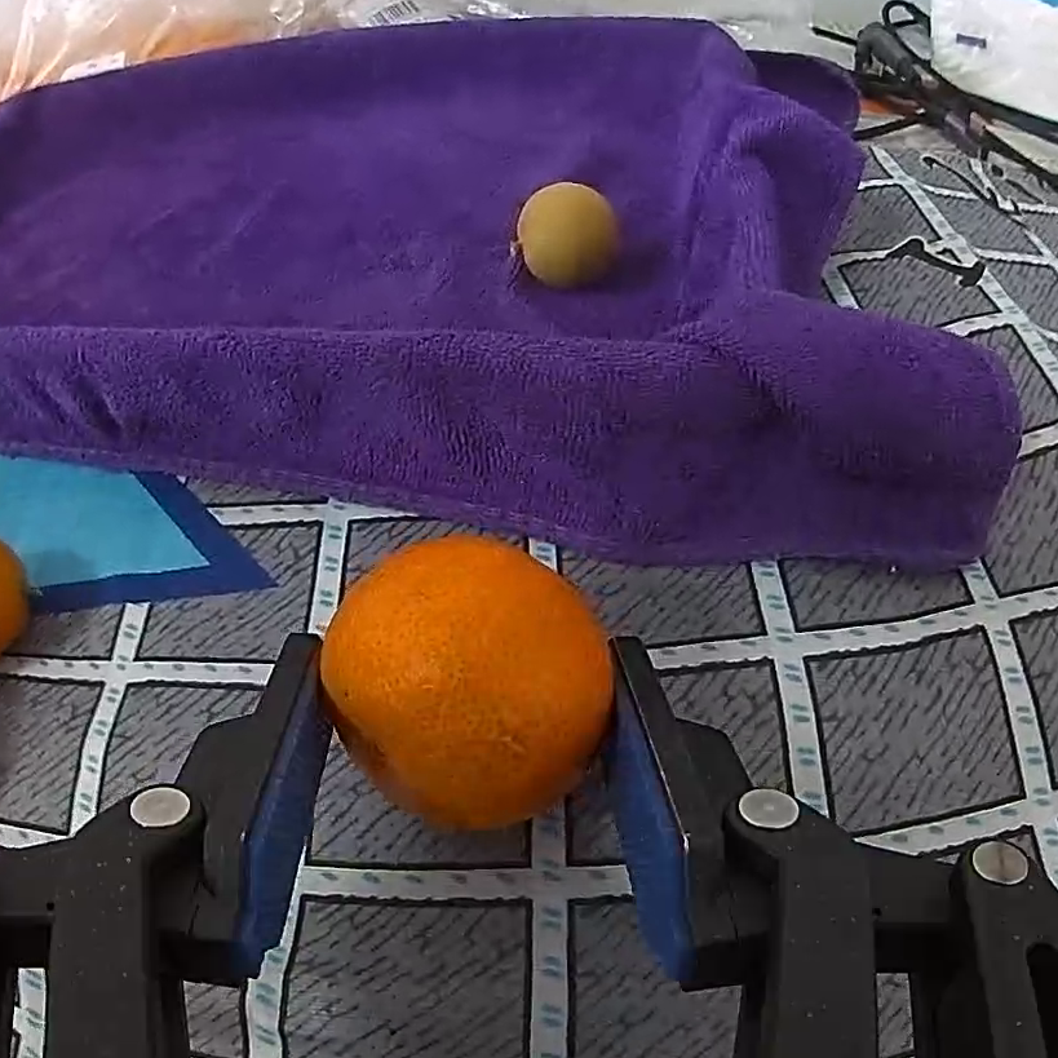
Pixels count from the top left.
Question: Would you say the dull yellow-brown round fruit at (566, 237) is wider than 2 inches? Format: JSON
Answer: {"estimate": false}

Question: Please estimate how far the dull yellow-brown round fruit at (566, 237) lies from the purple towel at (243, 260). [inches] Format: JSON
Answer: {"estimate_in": 4.1}

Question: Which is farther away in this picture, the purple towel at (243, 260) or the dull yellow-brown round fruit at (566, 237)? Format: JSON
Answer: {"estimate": "purple towel"}

